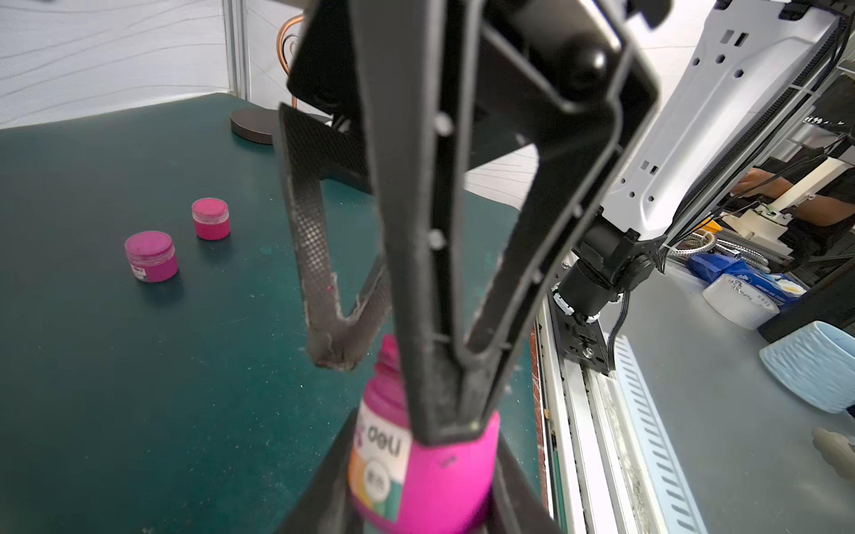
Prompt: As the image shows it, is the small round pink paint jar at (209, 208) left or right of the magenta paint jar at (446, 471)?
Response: left

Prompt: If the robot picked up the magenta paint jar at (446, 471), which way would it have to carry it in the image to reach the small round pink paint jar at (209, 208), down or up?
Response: up

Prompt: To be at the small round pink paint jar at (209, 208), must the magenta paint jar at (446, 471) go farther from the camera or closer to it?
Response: farther

